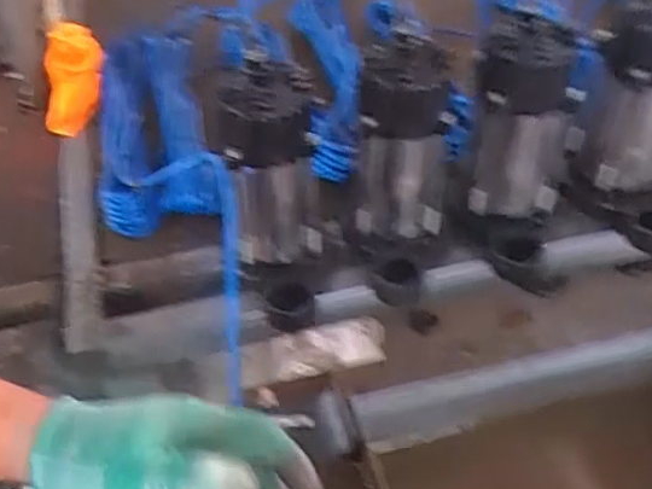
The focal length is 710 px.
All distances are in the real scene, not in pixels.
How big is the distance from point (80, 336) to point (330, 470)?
29.8 cm

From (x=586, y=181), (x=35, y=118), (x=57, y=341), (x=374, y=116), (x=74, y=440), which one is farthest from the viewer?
(x=35, y=118)

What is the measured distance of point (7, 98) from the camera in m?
1.068

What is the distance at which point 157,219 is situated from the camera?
0.830 m

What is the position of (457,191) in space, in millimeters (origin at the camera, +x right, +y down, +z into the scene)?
(145, -60, 810)

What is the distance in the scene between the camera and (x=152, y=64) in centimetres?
104.8

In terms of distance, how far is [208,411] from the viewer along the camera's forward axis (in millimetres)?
416

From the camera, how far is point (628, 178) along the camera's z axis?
827 millimetres

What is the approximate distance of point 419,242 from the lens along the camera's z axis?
79.9 centimetres

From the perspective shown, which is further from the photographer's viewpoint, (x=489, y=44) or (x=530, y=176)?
(x=530, y=176)

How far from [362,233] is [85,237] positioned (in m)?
0.323

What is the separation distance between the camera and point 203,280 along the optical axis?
31.36 inches

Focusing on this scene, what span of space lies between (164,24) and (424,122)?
0.520m

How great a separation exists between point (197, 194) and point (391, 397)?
12.41 inches

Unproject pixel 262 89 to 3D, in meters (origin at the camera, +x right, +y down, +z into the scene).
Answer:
(-0.057, -0.138, 0.629)

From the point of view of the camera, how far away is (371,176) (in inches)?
29.80

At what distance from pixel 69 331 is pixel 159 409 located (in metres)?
0.367

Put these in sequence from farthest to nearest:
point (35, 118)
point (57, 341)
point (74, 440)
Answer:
point (35, 118), point (57, 341), point (74, 440)

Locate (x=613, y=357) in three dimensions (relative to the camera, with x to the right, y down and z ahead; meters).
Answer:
(0.285, 0.113, 0.742)

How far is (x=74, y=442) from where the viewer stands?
0.396 m

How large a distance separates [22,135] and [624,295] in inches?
56.41

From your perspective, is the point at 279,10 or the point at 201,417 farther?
the point at 279,10
